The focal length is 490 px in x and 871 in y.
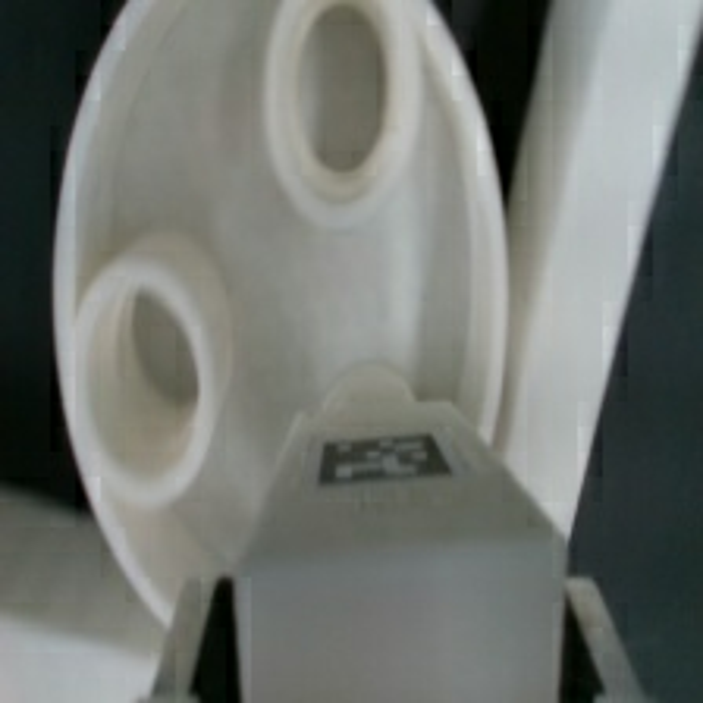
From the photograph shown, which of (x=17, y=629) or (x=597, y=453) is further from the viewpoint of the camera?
(x=597, y=453)

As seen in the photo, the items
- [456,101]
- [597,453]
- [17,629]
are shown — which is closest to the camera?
[456,101]

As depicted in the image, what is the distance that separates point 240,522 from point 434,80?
0.275 ft

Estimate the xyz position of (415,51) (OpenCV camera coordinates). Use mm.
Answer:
(13, -36, 108)

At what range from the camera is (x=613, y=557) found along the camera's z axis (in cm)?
16.0

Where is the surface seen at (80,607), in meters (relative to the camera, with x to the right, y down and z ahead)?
(-0.075, 0.040, 0.135)

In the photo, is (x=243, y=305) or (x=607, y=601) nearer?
(x=243, y=305)

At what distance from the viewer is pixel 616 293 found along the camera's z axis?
11.4 centimetres

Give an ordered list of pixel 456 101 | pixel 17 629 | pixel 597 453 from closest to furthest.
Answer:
pixel 456 101 → pixel 17 629 → pixel 597 453

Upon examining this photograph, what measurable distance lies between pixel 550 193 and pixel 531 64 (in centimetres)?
3.2

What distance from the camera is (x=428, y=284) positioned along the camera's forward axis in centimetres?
12.9

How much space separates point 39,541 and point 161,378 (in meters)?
0.051

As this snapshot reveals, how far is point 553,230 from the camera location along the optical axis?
0.365ft

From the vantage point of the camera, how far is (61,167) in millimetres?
132

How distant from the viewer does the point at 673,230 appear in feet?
0.469

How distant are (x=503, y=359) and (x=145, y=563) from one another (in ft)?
0.296

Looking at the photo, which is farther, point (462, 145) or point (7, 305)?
point (7, 305)

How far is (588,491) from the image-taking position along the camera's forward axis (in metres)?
0.156

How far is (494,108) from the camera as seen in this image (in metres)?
0.135

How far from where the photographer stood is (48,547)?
0.144 metres

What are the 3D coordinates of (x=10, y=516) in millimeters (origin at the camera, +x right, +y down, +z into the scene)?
(-101, 28, 145)
